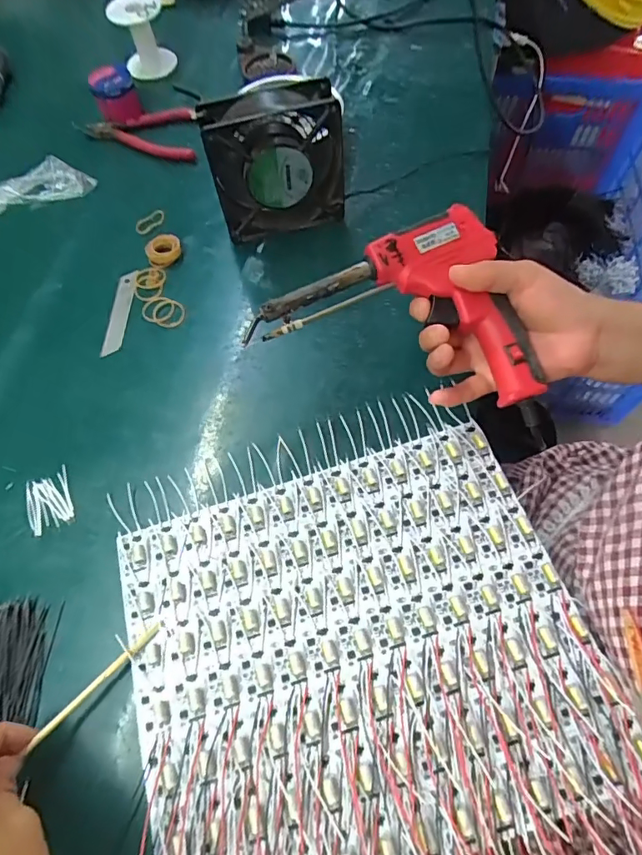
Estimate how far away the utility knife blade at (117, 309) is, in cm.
47.9
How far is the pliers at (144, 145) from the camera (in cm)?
58.9
